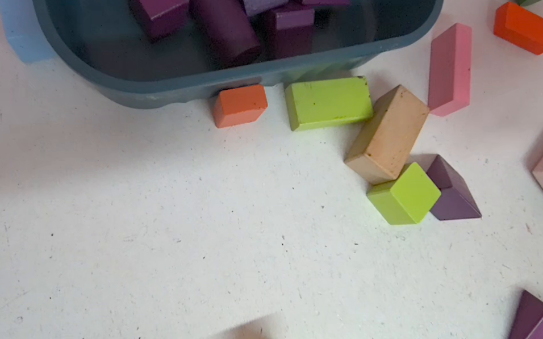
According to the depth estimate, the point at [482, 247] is 0.307m from the camera.
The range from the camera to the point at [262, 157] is 0.264m.
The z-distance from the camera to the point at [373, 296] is 0.273m.
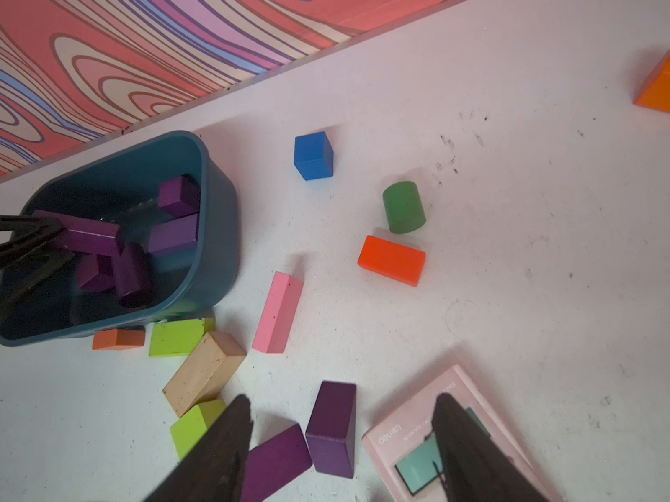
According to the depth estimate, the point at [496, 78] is 0.262m from the camera.
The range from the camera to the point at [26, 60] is 0.356m.
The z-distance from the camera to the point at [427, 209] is 0.246m.
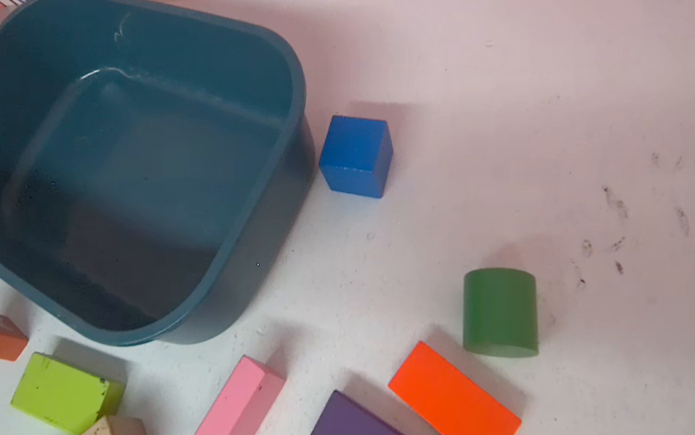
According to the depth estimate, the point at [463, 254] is 0.248m from the camera.
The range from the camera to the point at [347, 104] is 0.299m.
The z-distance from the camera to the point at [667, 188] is 0.240m.
